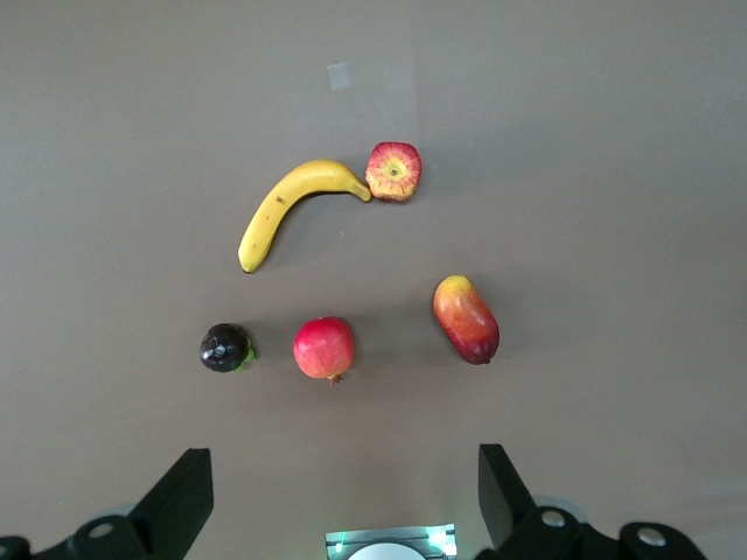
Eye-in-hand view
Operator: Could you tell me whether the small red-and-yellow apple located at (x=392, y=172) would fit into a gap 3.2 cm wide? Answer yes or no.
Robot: no
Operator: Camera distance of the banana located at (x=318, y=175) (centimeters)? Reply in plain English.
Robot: Looks like 53.7 cm.
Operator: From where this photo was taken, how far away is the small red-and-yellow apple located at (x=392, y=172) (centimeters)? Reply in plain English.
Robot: The camera is 51.1 cm from the small red-and-yellow apple located at (x=392, y=172).
